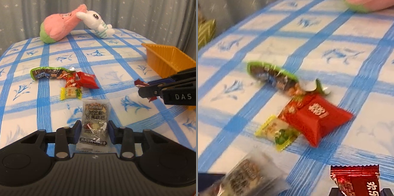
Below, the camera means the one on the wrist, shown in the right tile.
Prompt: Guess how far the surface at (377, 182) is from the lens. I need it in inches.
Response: 5 inches

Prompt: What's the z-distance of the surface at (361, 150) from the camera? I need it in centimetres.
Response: 23 centimetres

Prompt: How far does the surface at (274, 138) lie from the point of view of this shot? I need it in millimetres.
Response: 258 millimetres

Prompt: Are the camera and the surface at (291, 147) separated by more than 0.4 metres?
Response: nope

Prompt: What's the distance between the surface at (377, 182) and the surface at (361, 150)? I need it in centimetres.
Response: 10 centimetres

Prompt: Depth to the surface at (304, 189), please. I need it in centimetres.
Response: 21 centimetres

